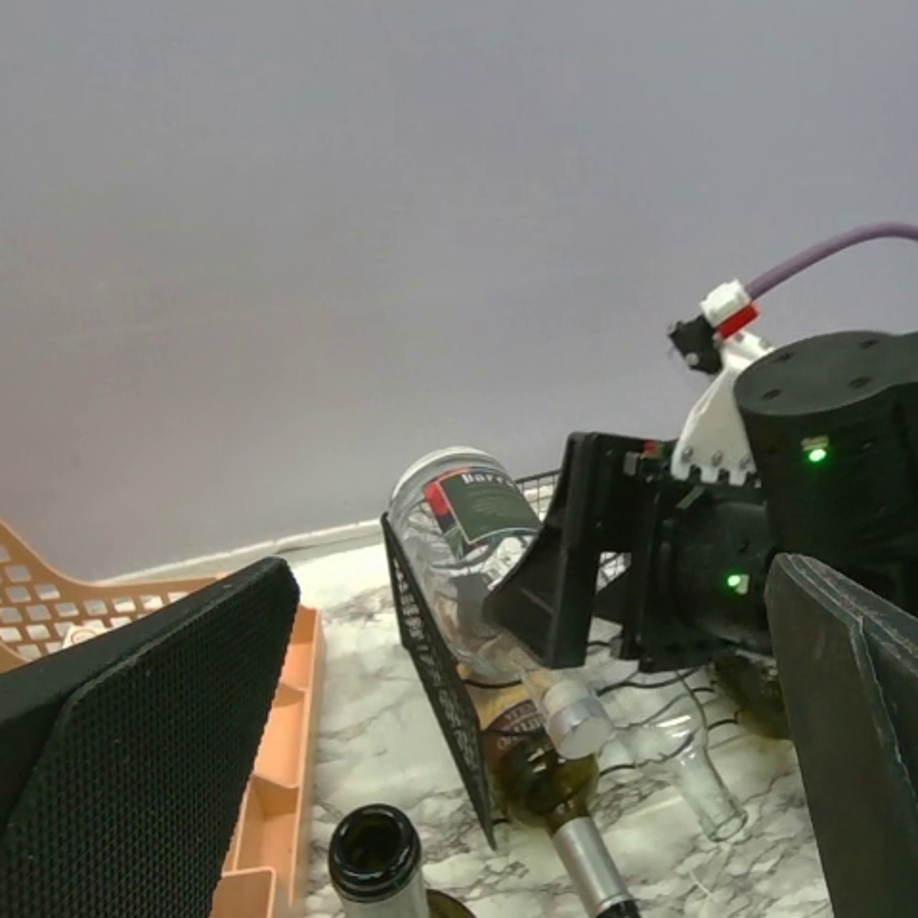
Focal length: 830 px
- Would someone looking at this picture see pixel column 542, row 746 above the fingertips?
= no
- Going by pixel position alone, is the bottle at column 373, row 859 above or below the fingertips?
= below
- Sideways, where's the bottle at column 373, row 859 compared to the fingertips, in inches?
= left by 2.2
